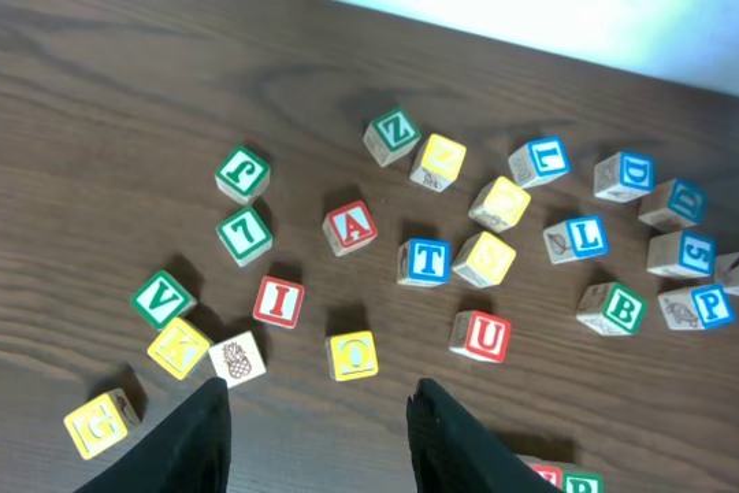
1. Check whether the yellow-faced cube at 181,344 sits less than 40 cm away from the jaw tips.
Yes
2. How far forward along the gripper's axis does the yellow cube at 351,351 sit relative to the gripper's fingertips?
17.2 cm
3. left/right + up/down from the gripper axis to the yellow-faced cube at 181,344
Left by 8.9 cm, down by 11.4 cm
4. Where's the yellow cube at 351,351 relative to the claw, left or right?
Right
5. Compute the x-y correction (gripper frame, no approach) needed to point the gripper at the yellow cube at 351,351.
Right by 2.4 cm, down by 12.6 cm
